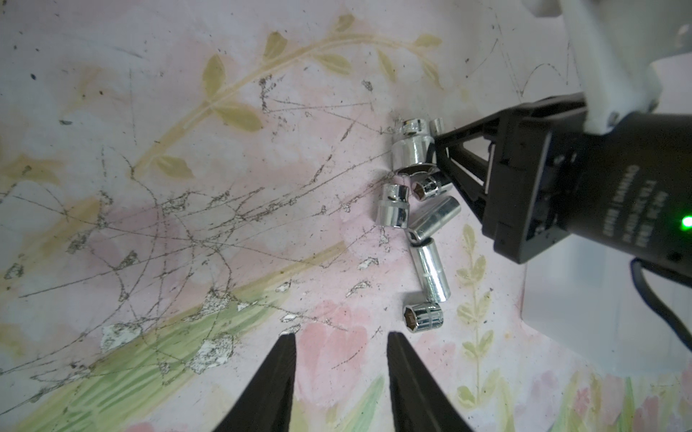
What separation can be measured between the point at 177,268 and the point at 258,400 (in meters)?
0.116

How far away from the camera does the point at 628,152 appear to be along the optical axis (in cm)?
9.5

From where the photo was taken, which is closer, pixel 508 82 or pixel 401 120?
pixel 401 120

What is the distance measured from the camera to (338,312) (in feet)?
0.599

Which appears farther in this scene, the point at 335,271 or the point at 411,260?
the point at 411,260

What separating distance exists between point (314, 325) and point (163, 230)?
11.4 centimetres

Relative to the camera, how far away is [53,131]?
0.425ft

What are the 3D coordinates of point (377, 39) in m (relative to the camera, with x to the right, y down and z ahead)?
(0.029, -0.126, 0.190)

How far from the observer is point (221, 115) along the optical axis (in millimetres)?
156

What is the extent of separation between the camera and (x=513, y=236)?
0.115m

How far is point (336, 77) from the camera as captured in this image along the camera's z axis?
7.09 inches

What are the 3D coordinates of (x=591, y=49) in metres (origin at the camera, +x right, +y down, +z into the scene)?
(0.099, -0.059, 0.095)

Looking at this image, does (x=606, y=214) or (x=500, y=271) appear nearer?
(x=606, y=214)

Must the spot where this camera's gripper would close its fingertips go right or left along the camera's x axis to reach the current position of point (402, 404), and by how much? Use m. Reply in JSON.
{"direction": "right", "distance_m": 0.021}

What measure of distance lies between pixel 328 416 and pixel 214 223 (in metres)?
0.156

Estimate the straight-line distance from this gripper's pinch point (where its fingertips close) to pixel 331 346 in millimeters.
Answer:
97

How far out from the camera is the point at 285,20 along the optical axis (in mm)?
168

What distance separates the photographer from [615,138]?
9.9 cm

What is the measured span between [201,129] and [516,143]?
171 mm

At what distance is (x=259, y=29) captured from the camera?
0.163 m

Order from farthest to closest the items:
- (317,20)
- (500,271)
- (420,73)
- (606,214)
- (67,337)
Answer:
(500,271) > (420,73) > (317,20) > (67,337) > (606,214)

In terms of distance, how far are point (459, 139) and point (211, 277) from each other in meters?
0.182

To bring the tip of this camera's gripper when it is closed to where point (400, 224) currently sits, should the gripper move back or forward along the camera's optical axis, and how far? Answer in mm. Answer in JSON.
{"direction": "forward", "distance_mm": 77}

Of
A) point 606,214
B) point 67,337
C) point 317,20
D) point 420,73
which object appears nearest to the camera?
point 606,214

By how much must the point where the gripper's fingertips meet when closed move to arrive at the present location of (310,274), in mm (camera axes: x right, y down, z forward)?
(-22, -7, 80)

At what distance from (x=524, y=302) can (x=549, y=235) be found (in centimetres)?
16.4

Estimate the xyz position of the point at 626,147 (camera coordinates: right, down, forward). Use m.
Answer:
(0.114, -0.024, 0.096)
